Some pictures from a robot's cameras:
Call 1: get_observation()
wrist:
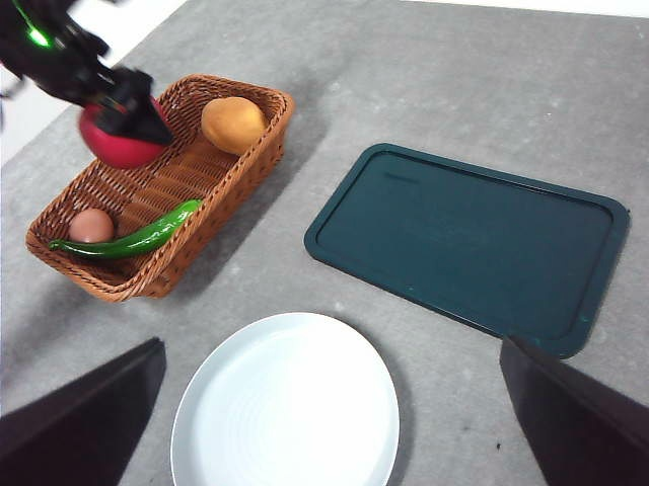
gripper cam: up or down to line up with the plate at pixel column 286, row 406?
Down.

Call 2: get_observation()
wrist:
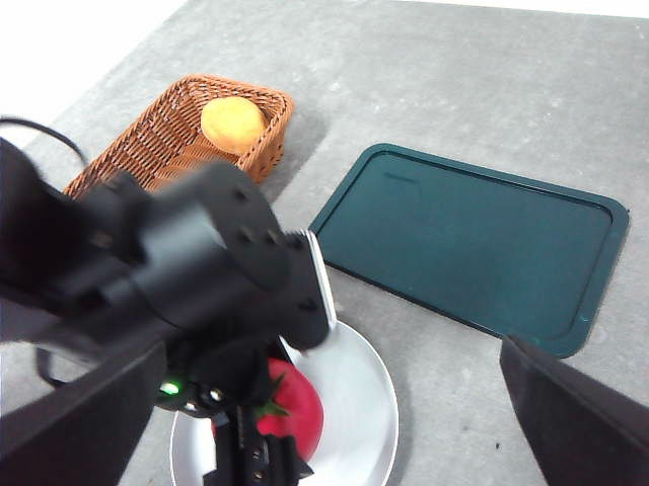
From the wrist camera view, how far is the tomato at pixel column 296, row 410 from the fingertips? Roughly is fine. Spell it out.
Twenty-one centimetres.

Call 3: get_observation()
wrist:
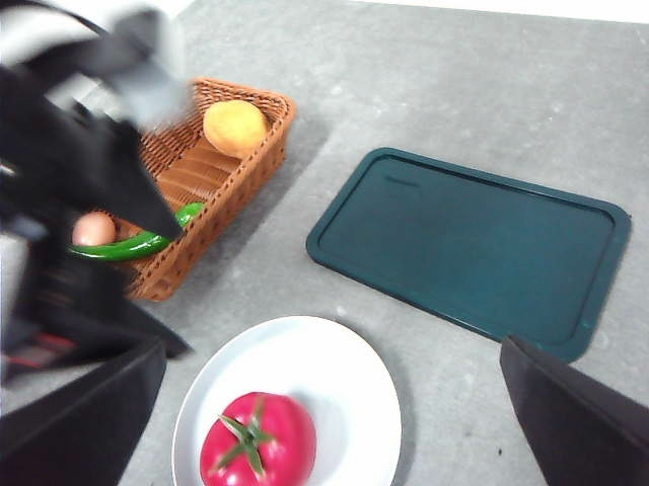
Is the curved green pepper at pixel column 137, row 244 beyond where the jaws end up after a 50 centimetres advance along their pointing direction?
No.

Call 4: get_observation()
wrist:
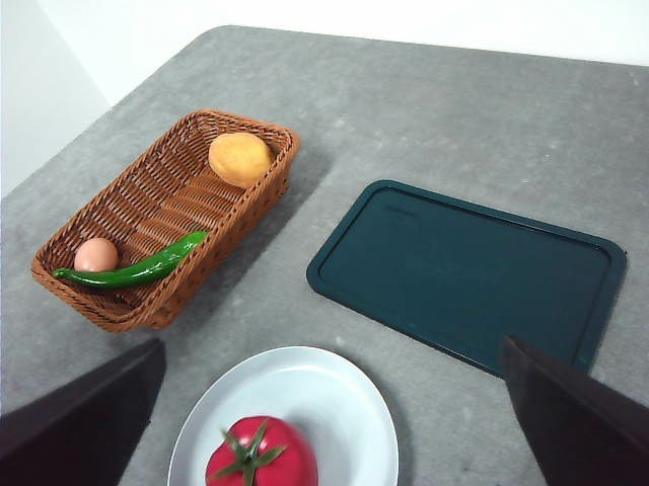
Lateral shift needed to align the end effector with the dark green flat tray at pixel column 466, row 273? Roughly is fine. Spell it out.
Right thirteen centimetres.

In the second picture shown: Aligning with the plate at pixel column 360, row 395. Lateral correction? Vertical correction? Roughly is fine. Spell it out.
Right two centimetres / down seventeen centimetres.

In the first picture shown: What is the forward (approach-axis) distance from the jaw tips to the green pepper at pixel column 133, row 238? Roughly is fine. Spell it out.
Thirty-five centimetres.

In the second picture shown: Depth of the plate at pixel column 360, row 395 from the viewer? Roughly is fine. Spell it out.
Thirty-six centimetres.

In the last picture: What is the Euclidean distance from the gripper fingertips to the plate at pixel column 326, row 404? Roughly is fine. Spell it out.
Twenty-eight centimetres.

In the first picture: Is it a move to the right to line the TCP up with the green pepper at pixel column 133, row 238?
No.

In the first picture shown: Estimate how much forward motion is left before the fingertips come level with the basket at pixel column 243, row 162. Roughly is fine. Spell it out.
Thirty-six centimetres.

